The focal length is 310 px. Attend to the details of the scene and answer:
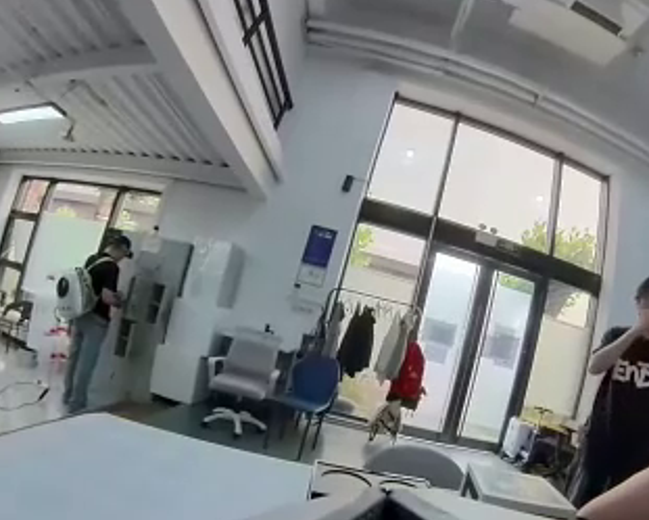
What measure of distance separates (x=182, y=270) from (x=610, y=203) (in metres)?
5.795

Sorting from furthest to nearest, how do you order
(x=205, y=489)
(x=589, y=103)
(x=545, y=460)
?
(x=589, y=103)
(x=545, y=460)
(x=205, y=489)

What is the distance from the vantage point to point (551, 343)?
10.995 feet

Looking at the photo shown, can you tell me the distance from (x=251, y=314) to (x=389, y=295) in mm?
1609

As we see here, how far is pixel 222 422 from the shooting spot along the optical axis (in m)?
2.593

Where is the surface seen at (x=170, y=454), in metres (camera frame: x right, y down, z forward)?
(-0.315, 0.353, 0.519)

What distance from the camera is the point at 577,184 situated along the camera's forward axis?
3932mm

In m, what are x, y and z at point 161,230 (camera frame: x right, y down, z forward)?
(-2.023, -0.417, 3.928)

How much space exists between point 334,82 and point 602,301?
4.737m

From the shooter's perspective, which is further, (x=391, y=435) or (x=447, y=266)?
(x=447, y=266)

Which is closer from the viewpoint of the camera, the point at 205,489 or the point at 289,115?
the point at 205,489

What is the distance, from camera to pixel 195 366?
2.981m

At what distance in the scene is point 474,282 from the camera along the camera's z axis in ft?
12.172

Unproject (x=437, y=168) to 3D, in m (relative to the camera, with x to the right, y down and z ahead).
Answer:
(1.454, -1.275, 4.100)

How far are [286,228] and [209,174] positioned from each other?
1.215 metres

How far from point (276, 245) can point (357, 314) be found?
48.21 inches

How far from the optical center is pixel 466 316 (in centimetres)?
361.0

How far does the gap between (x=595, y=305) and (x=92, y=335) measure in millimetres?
6004

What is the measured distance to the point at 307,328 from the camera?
11.201ft

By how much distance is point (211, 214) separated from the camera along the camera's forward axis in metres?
3.895

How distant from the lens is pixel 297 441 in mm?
2490

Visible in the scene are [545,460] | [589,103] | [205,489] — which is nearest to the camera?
[205,489]

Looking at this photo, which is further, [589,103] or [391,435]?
[589,103]
